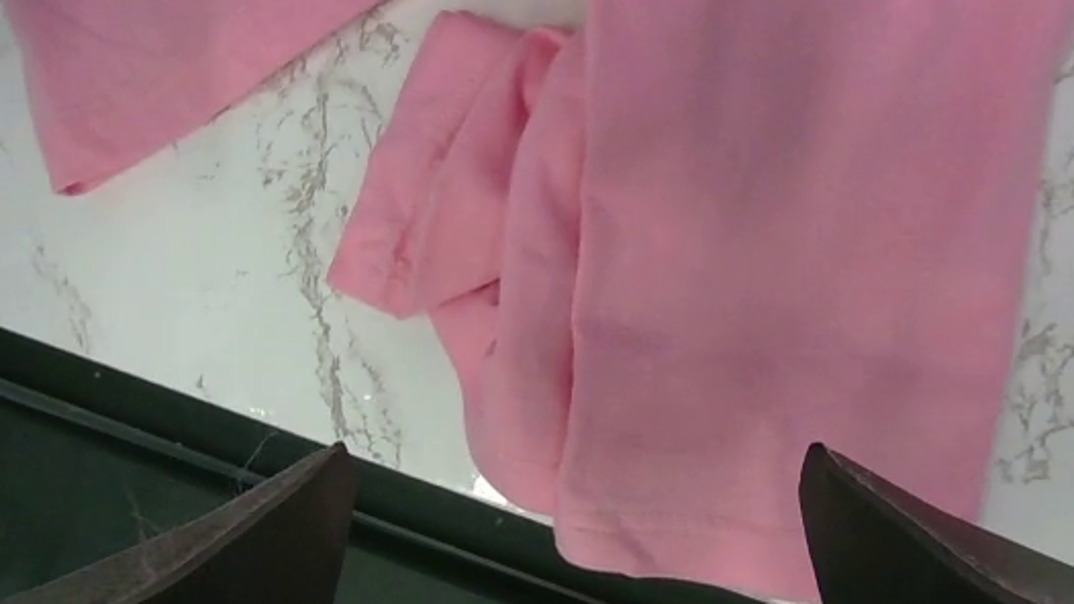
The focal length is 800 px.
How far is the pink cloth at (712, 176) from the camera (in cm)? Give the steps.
Real span: about 16.9 cm
Opposite edges: (403, 96), (1023, 257)
Span in the image = sqrt((1023 - 403)^2 + (257 - 96)^2) = 641 px
Distance from the camera = focal length * real span / span in the image = 800 * 16.9 / 641 = 21.1 cm
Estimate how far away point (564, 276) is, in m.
0.202
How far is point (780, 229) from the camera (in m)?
0.211
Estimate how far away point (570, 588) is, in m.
0.246
